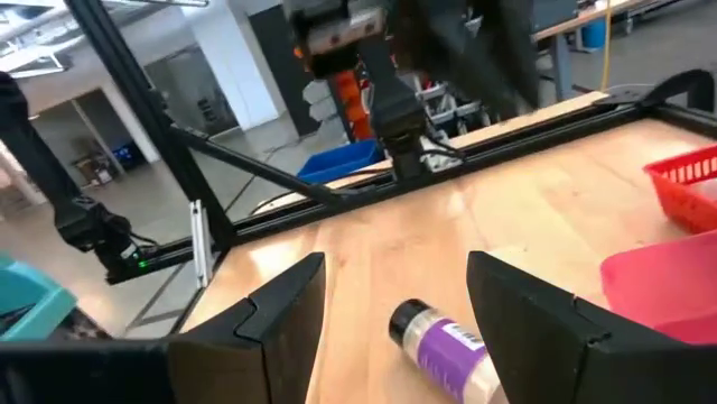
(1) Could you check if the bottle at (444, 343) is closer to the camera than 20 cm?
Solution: nope
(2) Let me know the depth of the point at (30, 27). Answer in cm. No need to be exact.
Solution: 399 cm
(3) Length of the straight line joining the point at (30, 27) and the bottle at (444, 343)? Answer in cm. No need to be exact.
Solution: 564 cm
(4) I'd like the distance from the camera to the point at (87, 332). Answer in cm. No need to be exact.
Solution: 25 cm
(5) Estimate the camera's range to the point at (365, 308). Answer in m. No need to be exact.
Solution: 0.40 m
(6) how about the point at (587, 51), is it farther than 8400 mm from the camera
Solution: nope
